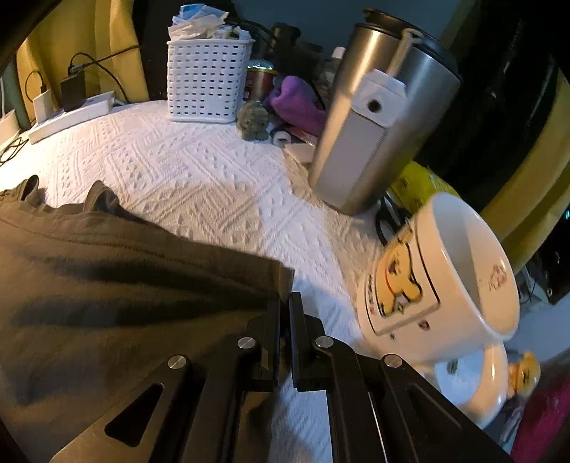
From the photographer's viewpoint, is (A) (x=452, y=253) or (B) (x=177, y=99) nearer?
(A) (x=452, y=253)

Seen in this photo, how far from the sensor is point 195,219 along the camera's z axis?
15.2 centimetres

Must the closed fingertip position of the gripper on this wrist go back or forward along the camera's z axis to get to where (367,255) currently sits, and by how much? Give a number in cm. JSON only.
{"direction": "forward", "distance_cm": 3.9}

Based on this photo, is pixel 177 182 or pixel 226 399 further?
pixel 177 182

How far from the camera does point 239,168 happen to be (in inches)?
7.65

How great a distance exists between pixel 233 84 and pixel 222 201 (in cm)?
15.8

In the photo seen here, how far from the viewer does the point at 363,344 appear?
0.124 m

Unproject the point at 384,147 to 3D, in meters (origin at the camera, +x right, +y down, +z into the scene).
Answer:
(0.064, -0.061, 0.119)

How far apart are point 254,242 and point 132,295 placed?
0.088m

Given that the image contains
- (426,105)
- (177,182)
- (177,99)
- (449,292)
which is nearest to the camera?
(449,292)

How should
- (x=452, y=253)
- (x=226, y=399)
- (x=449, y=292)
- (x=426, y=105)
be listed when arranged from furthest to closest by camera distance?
1. (x=452, y=253)
2. (x=426, y=105)
3. (x=449, y=292)
4. (x=226, y=399)

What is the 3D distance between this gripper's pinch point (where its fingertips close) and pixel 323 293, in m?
0.029

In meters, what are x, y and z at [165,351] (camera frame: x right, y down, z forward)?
(-0.060, 0.055, 0.092)

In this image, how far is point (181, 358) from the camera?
6.3 cm

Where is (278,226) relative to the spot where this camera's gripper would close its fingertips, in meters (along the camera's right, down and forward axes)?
(-0.004, -0.050, 0.036)

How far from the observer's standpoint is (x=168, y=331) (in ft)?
0.323

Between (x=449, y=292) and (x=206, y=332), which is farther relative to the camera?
(x=206, y=332)

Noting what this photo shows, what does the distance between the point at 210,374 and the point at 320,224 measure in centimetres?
14.1

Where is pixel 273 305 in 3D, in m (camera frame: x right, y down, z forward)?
(-0.004, 0.029, 0.102)

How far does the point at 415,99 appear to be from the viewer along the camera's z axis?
3.51 inches

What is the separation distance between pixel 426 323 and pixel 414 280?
0.87 inches

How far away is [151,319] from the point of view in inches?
3.81

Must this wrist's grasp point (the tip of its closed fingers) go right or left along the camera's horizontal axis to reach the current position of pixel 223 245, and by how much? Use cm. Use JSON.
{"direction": "left", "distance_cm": 4.0}

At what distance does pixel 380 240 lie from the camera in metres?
0.180

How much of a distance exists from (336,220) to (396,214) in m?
0.069

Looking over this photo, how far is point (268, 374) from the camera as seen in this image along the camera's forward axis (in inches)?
2.48

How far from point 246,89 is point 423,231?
0.337 m
